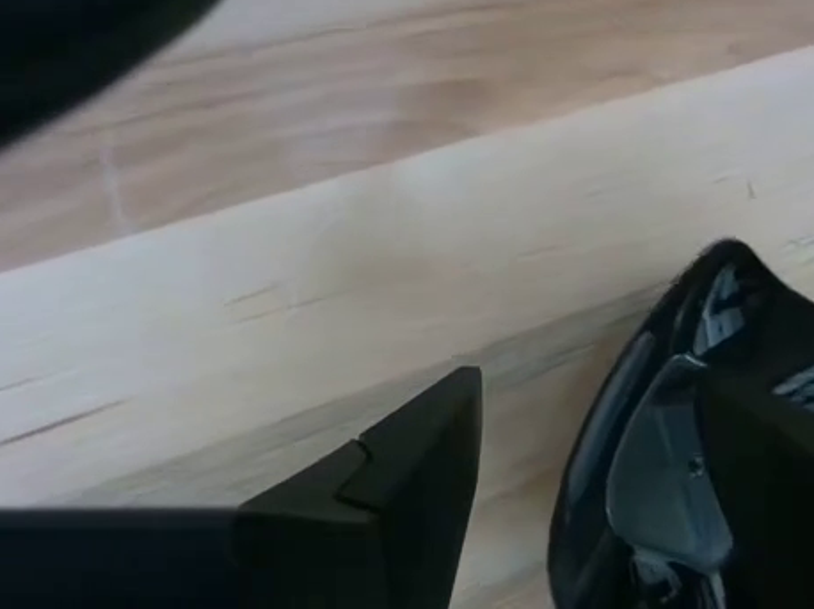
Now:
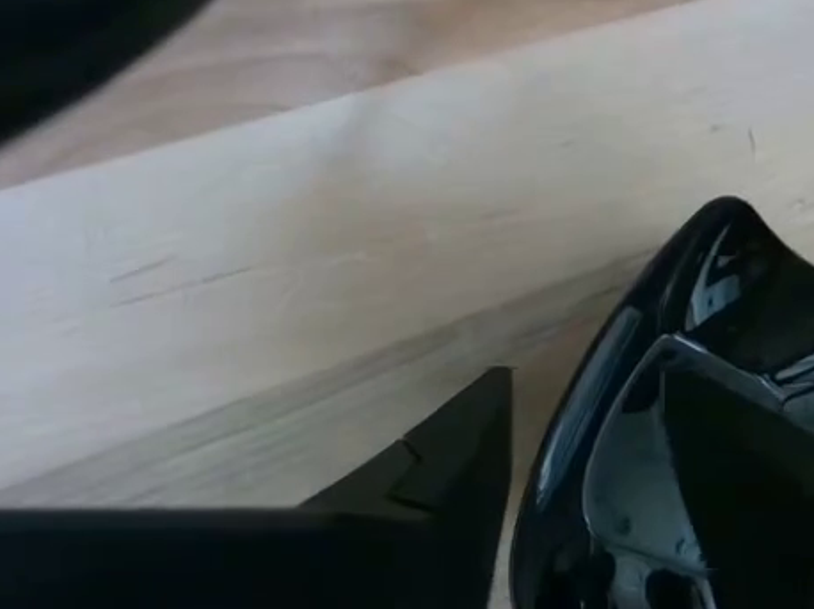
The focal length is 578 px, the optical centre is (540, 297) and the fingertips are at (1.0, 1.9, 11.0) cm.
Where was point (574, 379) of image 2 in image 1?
[599, 394]
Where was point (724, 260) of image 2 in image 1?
[726, 292]
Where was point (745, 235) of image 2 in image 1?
[744, 271]
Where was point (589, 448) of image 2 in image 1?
[610, 457]
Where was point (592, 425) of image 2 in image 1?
[613, 435]
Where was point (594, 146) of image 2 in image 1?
[617, 196]
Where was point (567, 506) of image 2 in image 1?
[594, 512]
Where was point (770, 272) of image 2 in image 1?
[767, 303]
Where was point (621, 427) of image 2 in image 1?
[636, 436]
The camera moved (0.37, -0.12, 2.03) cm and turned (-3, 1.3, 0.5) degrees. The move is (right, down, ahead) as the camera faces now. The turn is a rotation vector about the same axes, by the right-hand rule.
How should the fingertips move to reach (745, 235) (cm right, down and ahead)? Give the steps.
In image 1: (744, 271)
Lens distortion: small, but the shift is too small to rely on once the turn is undone
Depth by eye ≈ 9.7 cm
Right of the camera = (x - centre x) * depth / focal length = (745 - 540) * 9.7 / 578 = 3.4 cm
Down from the camera = (y - centre y) * depth / focal length = (235 - 297) * 9.7 / 578 = -1.0 cm
From the fingertips = (right, down, depth) - fingertips = (3.4, -1.0, 9.7) - (1.0, 1.9, 11.0) = (2.4, -2.9, -1.3) cm
Would the fingertips close on that exact spot? no
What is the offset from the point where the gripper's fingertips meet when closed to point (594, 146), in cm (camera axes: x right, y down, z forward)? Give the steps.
In image 1: (617, 196)
Lens distortion: small
With the camera's turn undone = (617, 196) rotated by (3, -1.3, -0.5) degrees = (603, 164)
Parallax in y = 164 - 146 = 18 px
Pixels from centre = 164 - 297 = -133 px
Depth = (focal length * move down - pixels from centre * move ahead) / parallax = (578 * (-0.12) - (-133) * 2.03) / 18 = (-69.36 - (-269.99)) / 18 = 200.63 / 18 = 11.1 cm
Right of the camera = (x - centre x) * depth / focal length = (594 - 540) * 11.1 / 578 = 1.0 cm
Down from the camera = (y - centre y) * depth / focal length = (146 - 297) * 11.1 / 578 = -2.9 cm
From the fingertips = (right, down, depth) - fingertips = (1.0, -2.9, 11.1) - (1.0, 1.9, 11.0) = (0.0, -4.8, 0.1) cm
Would the fingertips close on that exact spot? no
